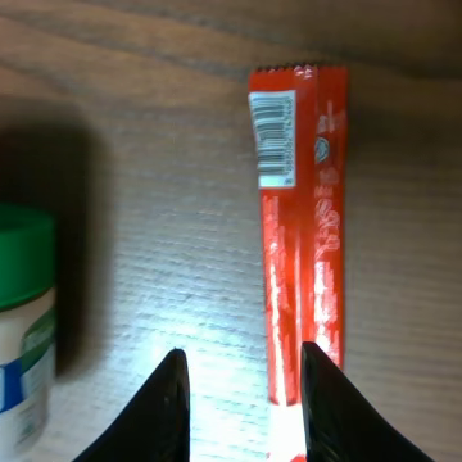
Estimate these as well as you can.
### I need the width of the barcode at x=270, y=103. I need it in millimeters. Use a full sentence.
The real-world width of the barcode at x=270, y=103 is close to 14 mm.

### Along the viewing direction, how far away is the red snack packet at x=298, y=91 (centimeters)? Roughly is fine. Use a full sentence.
The camera sees the red snack packet at x=298, y=91 at a depth of 14 cm.

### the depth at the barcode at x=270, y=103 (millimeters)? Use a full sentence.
The camera is separated from the barcode at x=270, y=103 by 145 mm.

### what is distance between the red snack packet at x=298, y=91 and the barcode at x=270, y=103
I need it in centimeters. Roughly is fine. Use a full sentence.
From the red snack packet at x=298, y=91 to the barcode at x=270, y=103 it is 1 cm.

